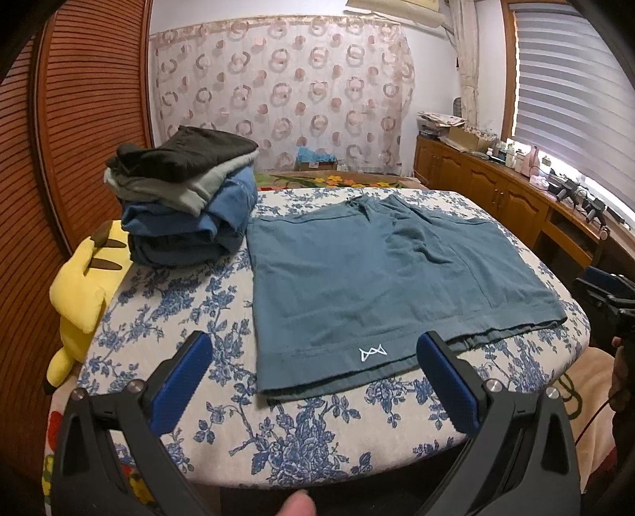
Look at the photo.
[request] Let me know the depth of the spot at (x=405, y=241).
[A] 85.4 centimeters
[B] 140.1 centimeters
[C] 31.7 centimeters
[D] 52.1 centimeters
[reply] [C]
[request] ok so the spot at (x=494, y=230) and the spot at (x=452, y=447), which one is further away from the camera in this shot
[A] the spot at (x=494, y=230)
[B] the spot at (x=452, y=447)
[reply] [A]
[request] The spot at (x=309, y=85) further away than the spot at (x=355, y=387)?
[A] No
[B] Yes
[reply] [B]
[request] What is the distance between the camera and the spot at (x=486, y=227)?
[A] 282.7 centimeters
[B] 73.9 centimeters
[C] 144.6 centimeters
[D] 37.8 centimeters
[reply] [D]
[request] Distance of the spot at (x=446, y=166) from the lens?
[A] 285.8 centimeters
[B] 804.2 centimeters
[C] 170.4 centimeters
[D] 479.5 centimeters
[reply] [C]
